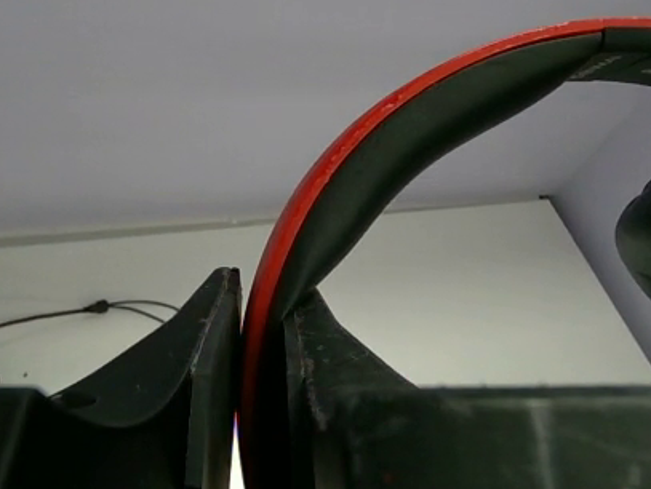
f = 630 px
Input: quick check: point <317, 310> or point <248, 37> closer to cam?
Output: point <317, 310>
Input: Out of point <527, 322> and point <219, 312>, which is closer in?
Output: point <219, 312>
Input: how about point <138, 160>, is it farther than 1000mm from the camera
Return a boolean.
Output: false
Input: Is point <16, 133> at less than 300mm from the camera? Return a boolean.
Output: false
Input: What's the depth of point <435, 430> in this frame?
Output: around 33mm
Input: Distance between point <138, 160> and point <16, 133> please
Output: around 132mm
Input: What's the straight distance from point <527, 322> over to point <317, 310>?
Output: around 811mm
